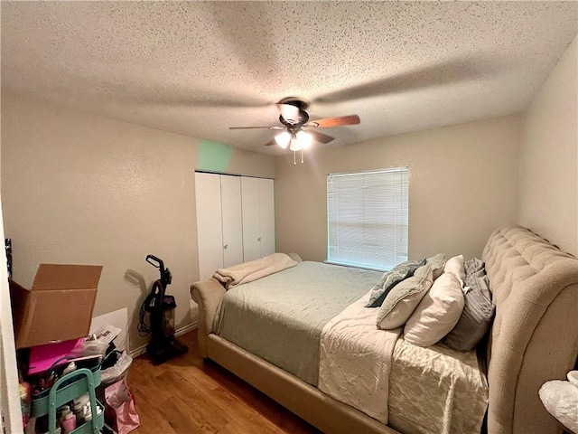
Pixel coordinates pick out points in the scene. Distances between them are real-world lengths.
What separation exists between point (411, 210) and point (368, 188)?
0.62 metres

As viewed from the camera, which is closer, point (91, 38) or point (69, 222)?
point (91, 38)

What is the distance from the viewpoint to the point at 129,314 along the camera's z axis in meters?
2.46

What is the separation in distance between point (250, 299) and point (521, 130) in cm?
301

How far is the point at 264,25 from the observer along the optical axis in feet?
3.83

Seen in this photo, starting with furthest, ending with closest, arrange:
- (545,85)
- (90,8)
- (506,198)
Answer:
(506,198)
(545,85)
(90,8)

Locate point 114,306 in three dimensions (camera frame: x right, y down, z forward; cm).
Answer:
(-169, 87, 234)

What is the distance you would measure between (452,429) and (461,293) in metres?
0.66

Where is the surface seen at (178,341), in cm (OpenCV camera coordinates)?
(-125, 140, 272)

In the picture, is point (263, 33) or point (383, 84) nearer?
point (263, 33)

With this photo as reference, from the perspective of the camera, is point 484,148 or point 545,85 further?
point 484,148

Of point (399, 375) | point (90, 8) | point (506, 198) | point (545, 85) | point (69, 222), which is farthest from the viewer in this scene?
point (506, 198)

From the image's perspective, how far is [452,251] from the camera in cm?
277

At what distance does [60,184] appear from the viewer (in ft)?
6.64

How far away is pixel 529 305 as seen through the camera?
91cm

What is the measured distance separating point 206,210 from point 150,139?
1.02m

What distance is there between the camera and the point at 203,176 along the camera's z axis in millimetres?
3109

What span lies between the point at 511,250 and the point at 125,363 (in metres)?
2.66

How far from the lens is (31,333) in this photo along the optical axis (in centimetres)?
118

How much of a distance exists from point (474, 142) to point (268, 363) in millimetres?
2937

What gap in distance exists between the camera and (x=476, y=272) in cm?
179

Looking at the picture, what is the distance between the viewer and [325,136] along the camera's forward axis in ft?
8.28

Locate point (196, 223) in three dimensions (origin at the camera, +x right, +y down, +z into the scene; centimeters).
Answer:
(-116, 9, 303)
